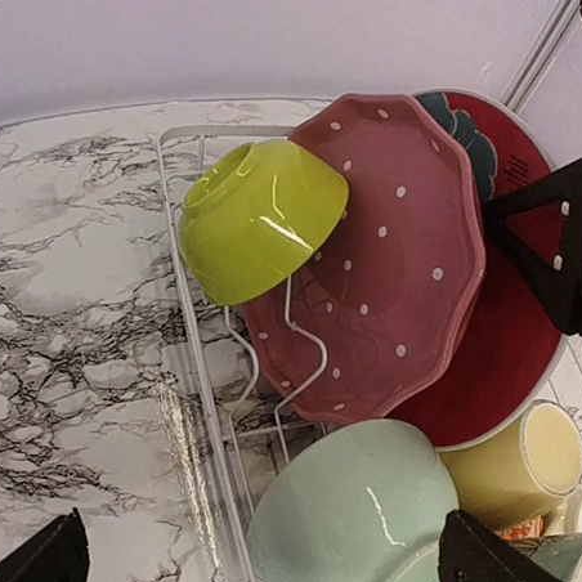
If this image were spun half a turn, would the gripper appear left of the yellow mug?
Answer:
no
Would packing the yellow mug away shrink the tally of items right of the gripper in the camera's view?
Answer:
yes
